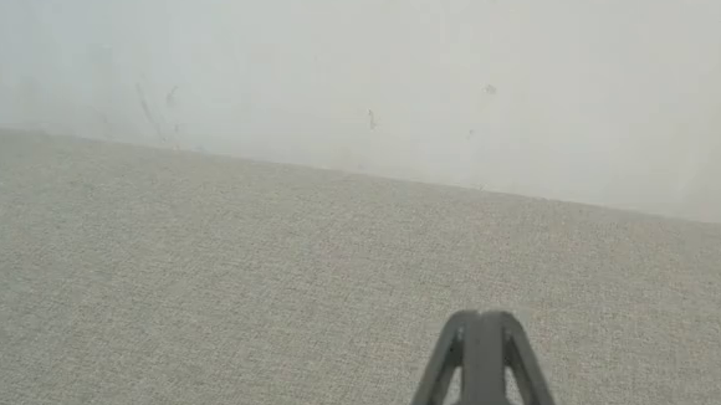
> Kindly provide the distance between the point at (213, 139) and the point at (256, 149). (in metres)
My estimate is 0.053 metres.
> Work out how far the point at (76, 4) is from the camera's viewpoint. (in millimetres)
738 millimetres or so.
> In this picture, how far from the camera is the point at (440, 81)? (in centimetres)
Roughly 62.5 centimetres.
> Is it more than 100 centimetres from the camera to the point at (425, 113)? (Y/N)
N
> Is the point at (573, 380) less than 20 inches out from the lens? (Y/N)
Y
